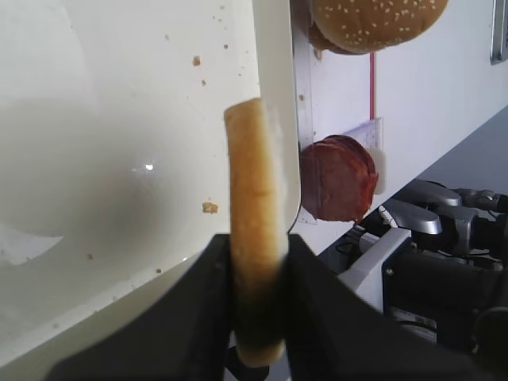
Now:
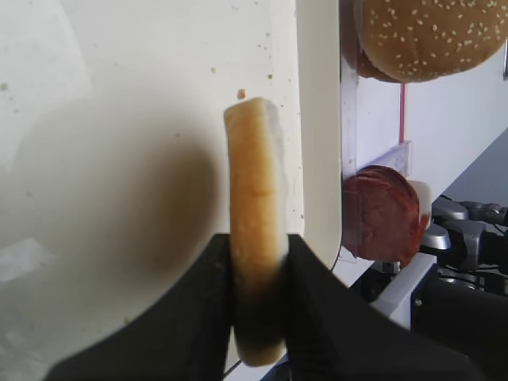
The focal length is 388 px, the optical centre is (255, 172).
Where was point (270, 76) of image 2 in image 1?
[226, 46]
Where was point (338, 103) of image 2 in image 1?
[291, 72]
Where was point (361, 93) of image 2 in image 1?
[325, 68]
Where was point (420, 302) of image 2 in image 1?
[391, 271]
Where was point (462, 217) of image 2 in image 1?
[455, 203]
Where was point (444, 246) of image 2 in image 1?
[435, 231]
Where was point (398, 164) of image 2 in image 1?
[369, 140]
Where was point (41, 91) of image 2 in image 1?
[1, 48]
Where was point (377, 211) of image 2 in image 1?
[332, 174]
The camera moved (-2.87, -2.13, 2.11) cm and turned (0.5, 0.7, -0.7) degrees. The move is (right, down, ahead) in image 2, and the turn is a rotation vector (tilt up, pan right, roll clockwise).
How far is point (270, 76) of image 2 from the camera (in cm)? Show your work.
In image 1: (226, 46)
Lens distortion: small
With the camera's turn undone = (226, 46) rotated by (-0.5, -0.7, 0.7) degrees = (223, 49)
Disparity in x = 223 − 270 = -47 px
Pixels from centre = 223 − 255 = -32 px
Depth = (focal length × move right − pixels from centre × move ahead) / disparity = (388 × (-2.87) − (-32) × 2.11) / (-47) = (-1113.56 − (-67.52)) / (-47) = -1046.04 / (-47) = 22.3 cm
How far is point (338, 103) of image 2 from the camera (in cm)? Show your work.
In image 1: (291, 72)
Lens distortion: small
With the camera's turn undone = (291, 72) rotated by (-0.5, -0.7, 0.7) degrees = (287, 76)
Disparity in x = 287 − 338 = -51 px
Pixels from centre = 287 − 255 = 32 px
Depth = (focal length × move right − pixels from centre × move ahead) / disparity = (388 × (-2.87) − 32 × 2.11) / (-51) = (-1113.56 − 67.52) / (-51) = -1181.08 / (-51) = 23.2 cm
